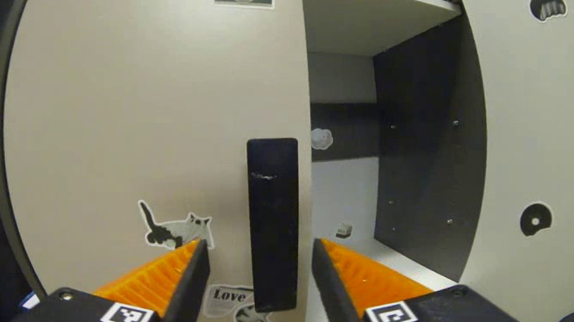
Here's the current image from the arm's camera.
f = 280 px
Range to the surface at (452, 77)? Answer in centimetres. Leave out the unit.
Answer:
29.7
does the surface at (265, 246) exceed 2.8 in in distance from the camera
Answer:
Yep.
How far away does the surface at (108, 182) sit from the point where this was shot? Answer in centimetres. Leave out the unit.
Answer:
15.3
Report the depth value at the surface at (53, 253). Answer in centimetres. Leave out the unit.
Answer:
14.9
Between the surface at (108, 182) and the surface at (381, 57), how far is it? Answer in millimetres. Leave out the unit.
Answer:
481
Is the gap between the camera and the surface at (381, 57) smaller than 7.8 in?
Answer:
Nope.
